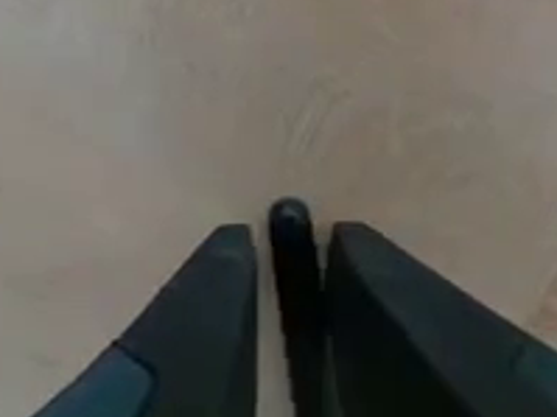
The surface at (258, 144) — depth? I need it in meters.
0.112 metres

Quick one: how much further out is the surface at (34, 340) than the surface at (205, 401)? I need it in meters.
0.052 metres

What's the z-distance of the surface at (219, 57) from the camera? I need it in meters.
0.109 metres

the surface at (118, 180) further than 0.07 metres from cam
Yes

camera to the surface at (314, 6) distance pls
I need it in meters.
0.107 metres

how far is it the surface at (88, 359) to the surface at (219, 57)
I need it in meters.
0.043 metres

